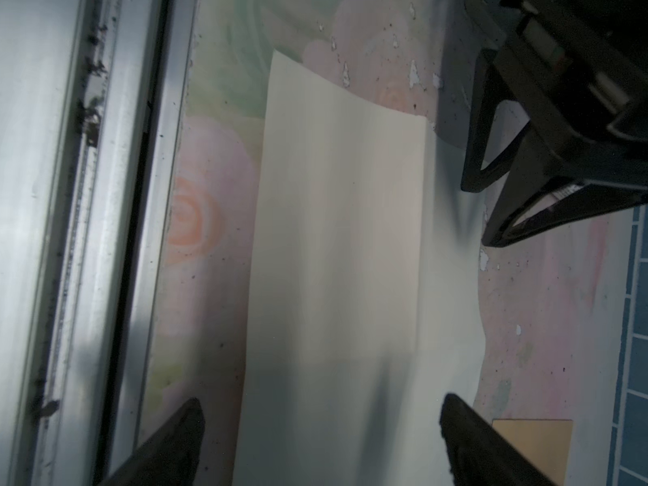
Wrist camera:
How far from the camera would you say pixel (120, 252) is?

roughly 3.8 in

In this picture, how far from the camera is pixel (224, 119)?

roughly 4.5 in

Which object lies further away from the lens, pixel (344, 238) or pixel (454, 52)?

pixel (454, 52)

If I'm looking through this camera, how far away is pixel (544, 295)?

roughly 11.7 in

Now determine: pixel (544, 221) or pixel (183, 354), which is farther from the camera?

pixel (544, 221)

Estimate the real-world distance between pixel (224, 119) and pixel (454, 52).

roughly 6.9 in

